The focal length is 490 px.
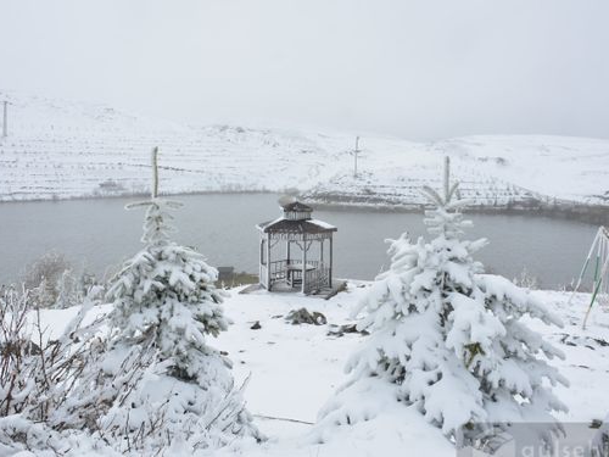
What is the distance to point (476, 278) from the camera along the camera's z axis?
5.18 meters

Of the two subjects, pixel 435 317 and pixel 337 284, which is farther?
pixel 337 284

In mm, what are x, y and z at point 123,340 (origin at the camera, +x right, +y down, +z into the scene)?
(-2520, 1566, 6878)

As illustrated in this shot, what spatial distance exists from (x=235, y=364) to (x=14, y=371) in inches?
373

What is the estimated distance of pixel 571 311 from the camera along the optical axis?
57.9 ft

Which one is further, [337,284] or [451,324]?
[337,284]

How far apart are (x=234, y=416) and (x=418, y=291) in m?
2.40

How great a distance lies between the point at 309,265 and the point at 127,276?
16.7 m

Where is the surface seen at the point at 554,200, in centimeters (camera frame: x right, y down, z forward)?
(3864, -431, 7413)

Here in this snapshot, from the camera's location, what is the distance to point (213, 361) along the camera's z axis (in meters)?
7.02

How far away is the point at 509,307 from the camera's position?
5.02 m

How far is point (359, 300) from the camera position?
524cm

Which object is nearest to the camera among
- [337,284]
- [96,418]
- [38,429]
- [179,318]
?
[38,429]

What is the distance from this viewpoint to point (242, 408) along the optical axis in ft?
19.2

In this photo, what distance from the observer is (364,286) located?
2248cm

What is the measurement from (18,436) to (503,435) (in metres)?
4.06

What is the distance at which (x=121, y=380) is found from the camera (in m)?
3.58

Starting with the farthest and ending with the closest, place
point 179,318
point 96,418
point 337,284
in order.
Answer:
1. point 337,284
2. point 179,318
3. point 96,418

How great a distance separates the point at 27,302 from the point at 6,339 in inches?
28.4

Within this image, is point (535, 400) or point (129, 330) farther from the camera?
point (129, 330)

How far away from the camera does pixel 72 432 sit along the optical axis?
410 cm

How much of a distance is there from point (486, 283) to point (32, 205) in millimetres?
80715

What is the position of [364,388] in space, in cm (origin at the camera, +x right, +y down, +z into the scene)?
(65, 170, 517)
